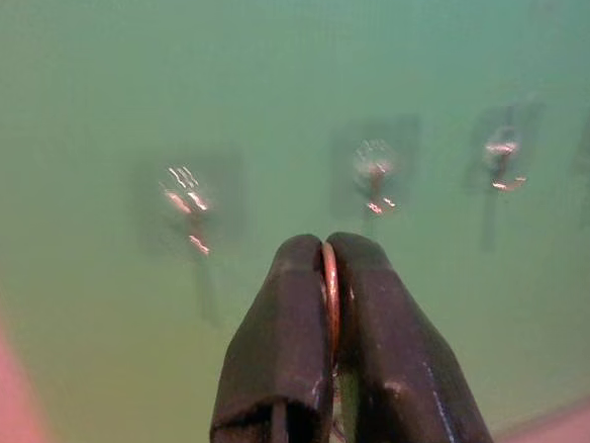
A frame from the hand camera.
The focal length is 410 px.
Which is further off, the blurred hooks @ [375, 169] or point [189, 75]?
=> The blurred hooks @ [375, 169].
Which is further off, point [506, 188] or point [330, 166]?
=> Point [506, 188].
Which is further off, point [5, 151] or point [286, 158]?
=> Point [286, 158].
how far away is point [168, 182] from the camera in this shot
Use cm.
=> 19.2 cm.
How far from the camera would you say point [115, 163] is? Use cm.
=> 18.0 cm.
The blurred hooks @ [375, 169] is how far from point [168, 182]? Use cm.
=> 11.0 cm.
